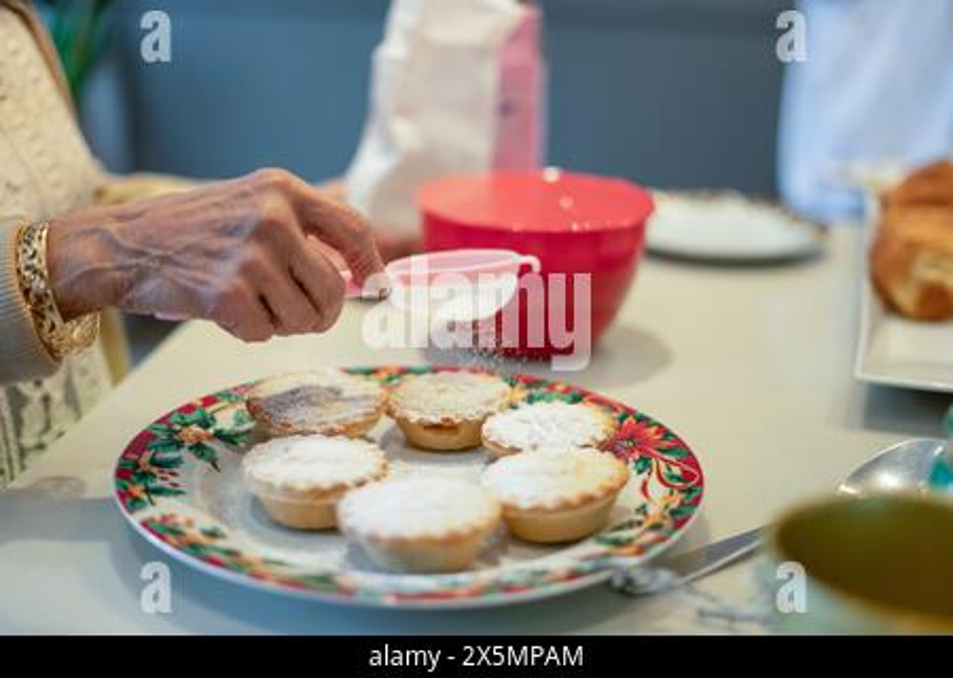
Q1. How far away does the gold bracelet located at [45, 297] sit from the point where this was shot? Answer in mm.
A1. 854 mm

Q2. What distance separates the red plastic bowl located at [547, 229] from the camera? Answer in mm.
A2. 1046 mm

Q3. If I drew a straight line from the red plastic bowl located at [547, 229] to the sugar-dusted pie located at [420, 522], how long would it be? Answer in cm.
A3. 31.8 cm

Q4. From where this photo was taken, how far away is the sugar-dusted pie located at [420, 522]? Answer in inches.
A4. 30.3 in

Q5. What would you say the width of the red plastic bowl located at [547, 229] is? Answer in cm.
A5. 13.9 cm

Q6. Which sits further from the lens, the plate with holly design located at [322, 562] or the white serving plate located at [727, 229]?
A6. the white serving plate

